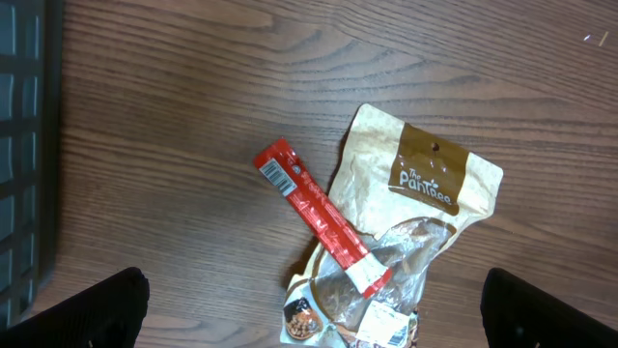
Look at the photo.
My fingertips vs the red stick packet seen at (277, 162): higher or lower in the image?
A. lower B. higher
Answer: A
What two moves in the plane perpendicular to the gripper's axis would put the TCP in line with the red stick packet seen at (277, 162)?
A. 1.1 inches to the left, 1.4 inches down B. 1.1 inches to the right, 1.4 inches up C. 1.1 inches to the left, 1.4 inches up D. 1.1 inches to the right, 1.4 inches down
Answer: A
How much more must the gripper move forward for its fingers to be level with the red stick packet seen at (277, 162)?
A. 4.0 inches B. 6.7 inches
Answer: B
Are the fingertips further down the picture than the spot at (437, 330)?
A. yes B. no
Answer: B
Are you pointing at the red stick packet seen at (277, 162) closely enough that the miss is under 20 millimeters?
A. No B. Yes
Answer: A
